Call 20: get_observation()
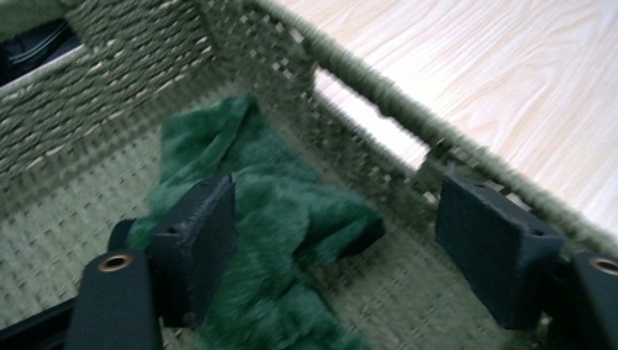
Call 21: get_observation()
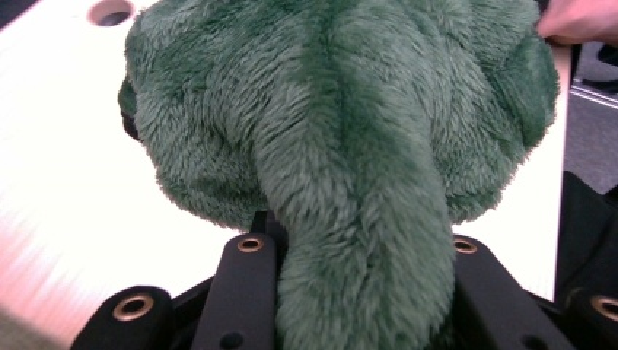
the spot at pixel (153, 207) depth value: 26.7 centimeters
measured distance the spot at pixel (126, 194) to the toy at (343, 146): 26.1 centimeters
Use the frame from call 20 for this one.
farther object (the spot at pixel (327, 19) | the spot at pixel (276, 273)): The spot at pixel (327, 19)
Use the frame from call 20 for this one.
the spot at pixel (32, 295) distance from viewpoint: 21.7 centimeters
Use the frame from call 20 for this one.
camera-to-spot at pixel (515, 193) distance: 12.2 centimeters
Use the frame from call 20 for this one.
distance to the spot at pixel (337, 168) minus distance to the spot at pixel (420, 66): -5.7 centimeters
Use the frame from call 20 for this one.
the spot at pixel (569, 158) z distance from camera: 25.2 centimeters
